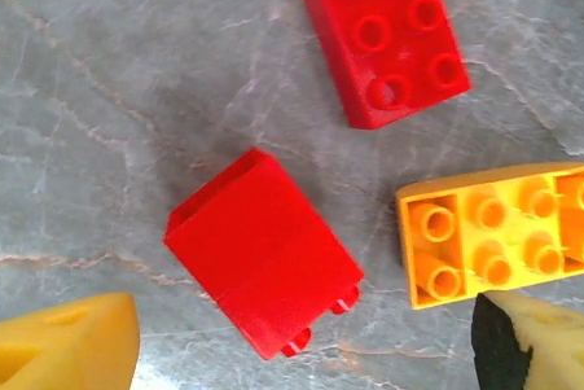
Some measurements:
<question>If you cut the photo in half but wanted to keep the red brick at <386, 29>, which half would you keep, left or right? Return JSON.</question>
<answer>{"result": "right"}</answer>
<question>If the orange lego at <503, 235> were turned to face the red lego at <264, 267>, would it be facing to the right or left in the photo? Return JSON.</question>
<answer>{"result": "left"}</answer>
<question>If this photo were flipped left-to-right, would the orange lego at <503, 235> be to the right or left of the red lego at <264, 267>? Return JSON.</question>
<answer>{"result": "left"}</answer>
<question>Which side edge of the image, left or right, would the red brick at <386, 29> reach if pushed sideways along the longest route out? Return JSON.</question>
<answer>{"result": "left"}</answer>
